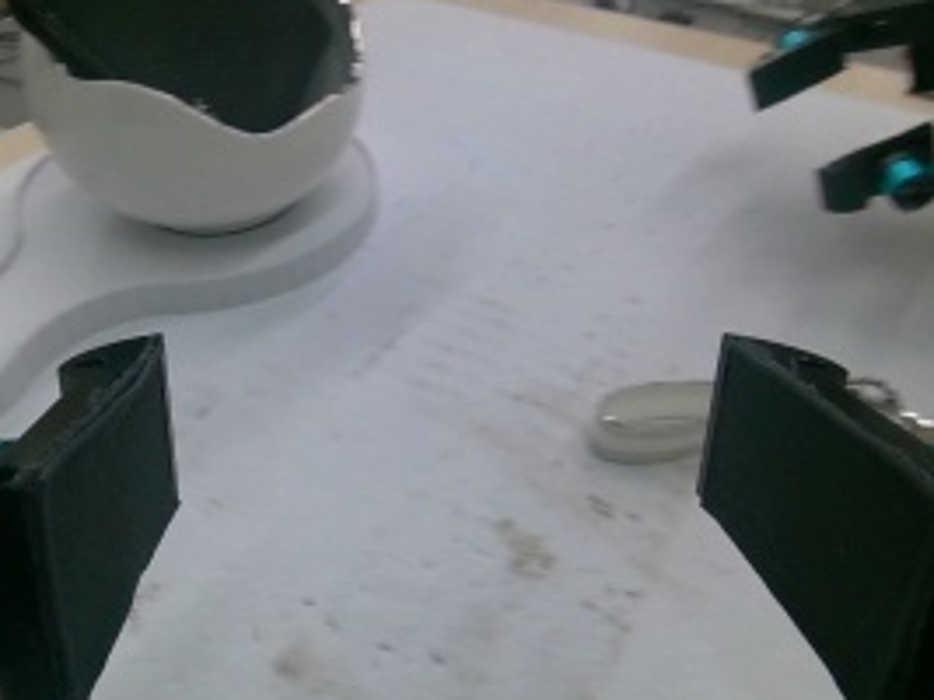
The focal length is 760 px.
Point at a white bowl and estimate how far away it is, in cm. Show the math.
Pixel: (204, 176)
Edges: (36, 125), (335, 163)
Apparent span = √((335 - 36)² + (163 - 125)²) = 301 px
Real span ≈ 11.5 cm
Distance from the camera = focal length · real span / apparent span = 760 · 11.5 / 301 = 29.0 cm
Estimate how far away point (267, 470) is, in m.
0.252
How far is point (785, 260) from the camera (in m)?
0.341
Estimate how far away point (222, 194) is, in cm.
29.5
